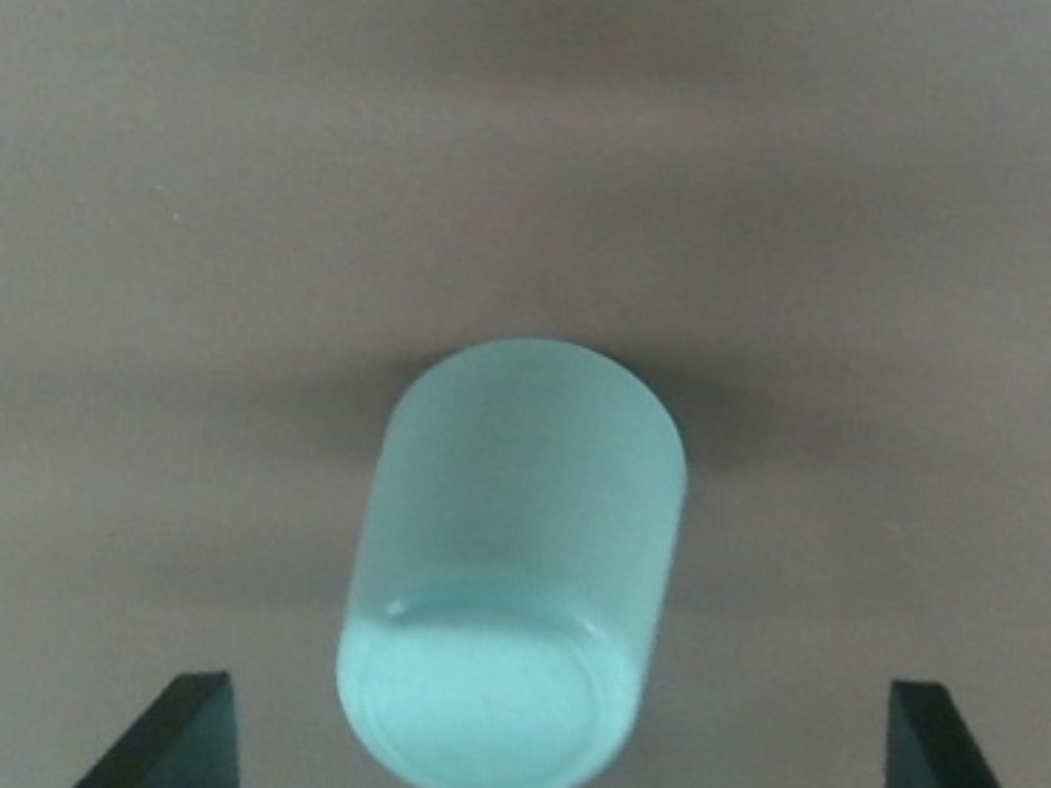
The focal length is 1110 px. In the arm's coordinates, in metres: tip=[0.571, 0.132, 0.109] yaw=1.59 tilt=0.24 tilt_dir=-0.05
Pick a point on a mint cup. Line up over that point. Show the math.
Mint cup: at (529, 478)
Where the gripper would land: (589, 541)
Offset right in the image ≈ -0.013 m
Offset up in the image ≈ 0.005 m
Image right, in the arm's axes = (cos(yaw), sin(yaw)) = (cos(1.59), sin(1.59)) = (-0.019, 1.000)
Image up, in the arm's axes = (-sin(yaw), cos(yaw)) = (-1.000, -0.019)
Move = offset right × image right + offset up × image up = -0.013 × (-0.019, 1.000) + 0.005 × (-1.000, -0.019) = (-0.005, -0.013) m
Goal = tip + move = (0.571, 0.132) + (-0.005, -0.013) = (0.566, 0.119) m
Length of the move = √((-0.005)² + (-0.013)²) = 0.014 m
Lined up before moving (within 0.02 m)? 0.014 < 0.02, so yes
